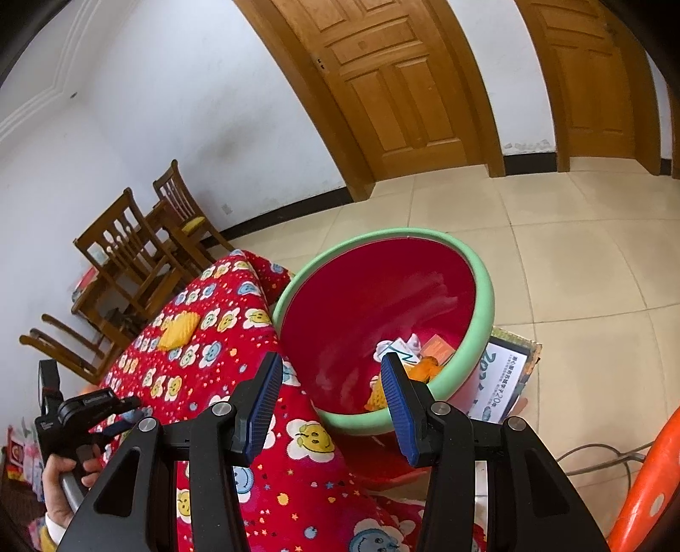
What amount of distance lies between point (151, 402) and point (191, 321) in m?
0.13

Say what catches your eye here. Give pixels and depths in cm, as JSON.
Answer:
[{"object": "bin", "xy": [472, 340], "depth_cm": 16.8}]

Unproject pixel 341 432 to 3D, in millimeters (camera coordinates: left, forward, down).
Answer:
(-6, 192, 116)

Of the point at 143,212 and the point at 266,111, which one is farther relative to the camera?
the point at 143,212

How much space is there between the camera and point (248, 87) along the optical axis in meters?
1.18

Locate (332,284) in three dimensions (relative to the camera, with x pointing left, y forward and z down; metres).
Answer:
(0.003, 0.359, -0.009)

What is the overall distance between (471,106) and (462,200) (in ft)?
1.98

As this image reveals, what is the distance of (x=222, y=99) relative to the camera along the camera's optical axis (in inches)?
49.59

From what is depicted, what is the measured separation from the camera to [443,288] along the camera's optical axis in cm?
31.8

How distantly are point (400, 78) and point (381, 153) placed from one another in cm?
54.3

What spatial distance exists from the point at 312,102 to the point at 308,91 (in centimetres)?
7.3

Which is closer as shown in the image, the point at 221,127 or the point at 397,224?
the point at 397,224

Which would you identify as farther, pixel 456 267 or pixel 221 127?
pixel 221 127

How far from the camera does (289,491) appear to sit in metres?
0.13

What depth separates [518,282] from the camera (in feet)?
2.40

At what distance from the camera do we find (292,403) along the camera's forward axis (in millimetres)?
181

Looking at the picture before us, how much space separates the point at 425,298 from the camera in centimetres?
36.6

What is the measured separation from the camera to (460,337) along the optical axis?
1.219ft
